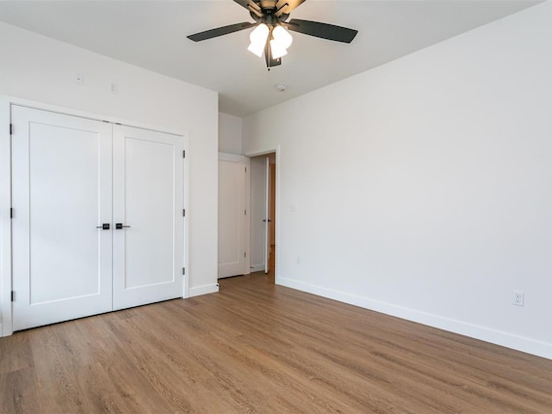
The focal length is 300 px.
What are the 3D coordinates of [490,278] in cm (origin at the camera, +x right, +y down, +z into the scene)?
(198, 66, 277)

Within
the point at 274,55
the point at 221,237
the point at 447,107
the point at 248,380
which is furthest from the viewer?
the point at 221,237

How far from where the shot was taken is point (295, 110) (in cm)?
461

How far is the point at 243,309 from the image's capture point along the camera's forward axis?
3571 millimetres

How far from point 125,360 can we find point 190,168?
97.4 inches

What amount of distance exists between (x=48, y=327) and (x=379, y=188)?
3880 millimetres

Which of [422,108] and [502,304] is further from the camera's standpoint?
[422,108]

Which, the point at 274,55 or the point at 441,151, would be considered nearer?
the point at 274,55

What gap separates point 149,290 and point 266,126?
10.4ft

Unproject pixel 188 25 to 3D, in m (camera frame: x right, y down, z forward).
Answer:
(-0.83, -1.70, 2.77)

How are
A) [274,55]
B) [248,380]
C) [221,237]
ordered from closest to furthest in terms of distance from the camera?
[248,380] → [274,55] → [221,237]

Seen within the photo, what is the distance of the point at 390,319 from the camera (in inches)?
131

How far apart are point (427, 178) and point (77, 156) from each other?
148 inches

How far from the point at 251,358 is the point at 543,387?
2.08 m

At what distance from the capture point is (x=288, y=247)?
4.73 m

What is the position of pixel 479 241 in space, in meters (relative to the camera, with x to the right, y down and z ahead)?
(1.93, 0.33, 2.83)

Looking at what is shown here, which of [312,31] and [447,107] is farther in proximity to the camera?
[447,107]

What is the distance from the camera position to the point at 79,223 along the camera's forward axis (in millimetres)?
3174

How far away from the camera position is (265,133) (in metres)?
5.14

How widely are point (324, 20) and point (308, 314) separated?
303 cm

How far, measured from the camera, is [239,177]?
5.44m

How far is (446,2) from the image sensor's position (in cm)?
246

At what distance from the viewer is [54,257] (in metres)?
3.03
